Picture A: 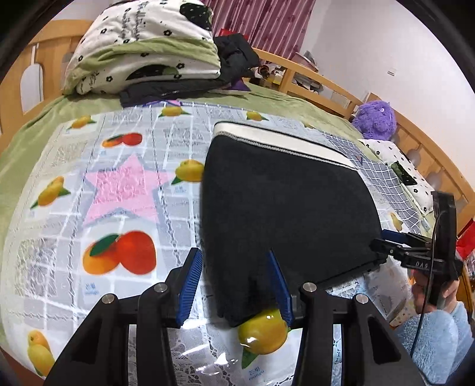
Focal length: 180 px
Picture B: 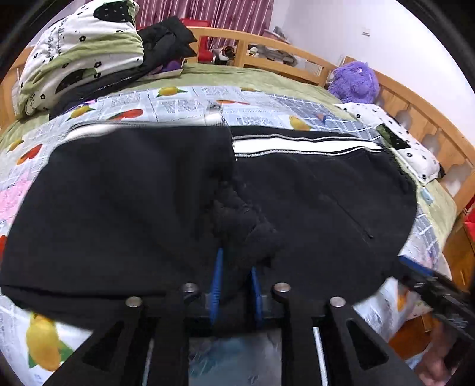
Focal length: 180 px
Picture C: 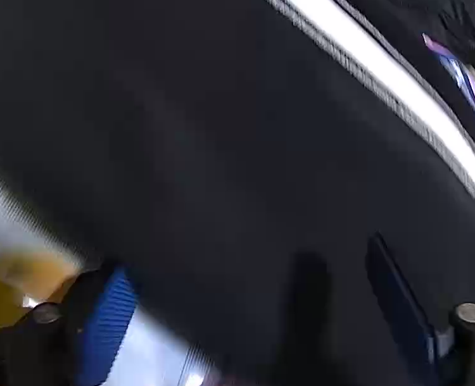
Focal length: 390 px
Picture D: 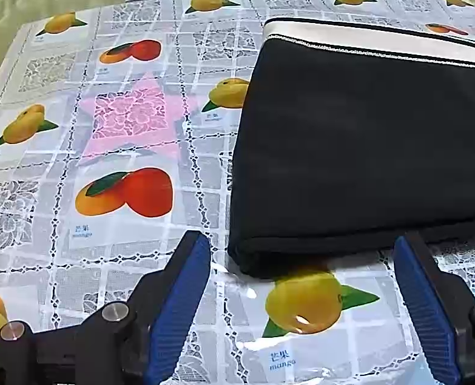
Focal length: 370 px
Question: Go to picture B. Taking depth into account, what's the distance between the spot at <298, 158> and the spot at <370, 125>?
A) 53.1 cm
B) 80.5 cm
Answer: B) 80.5 cm

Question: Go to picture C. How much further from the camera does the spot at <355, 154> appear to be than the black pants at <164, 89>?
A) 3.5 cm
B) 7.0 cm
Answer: A) 3.5 cm

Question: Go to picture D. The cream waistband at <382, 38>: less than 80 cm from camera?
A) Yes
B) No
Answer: A) Yes

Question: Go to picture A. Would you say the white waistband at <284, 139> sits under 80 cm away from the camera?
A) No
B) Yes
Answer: B) Yes

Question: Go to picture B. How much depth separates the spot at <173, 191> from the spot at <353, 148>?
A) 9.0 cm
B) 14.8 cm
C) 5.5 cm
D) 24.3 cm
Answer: B) 14.8 cm

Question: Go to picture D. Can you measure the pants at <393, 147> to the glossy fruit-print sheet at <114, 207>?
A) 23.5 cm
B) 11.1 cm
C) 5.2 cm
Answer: A) 23.5 cm

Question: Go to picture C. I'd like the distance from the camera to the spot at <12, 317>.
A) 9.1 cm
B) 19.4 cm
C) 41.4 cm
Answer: A) 9.1 cm

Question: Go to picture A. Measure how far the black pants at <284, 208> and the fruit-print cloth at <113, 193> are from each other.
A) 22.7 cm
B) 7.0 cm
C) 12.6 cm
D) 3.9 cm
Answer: A) 22.7 cm

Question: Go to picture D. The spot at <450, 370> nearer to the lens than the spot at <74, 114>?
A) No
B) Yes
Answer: B) Yes

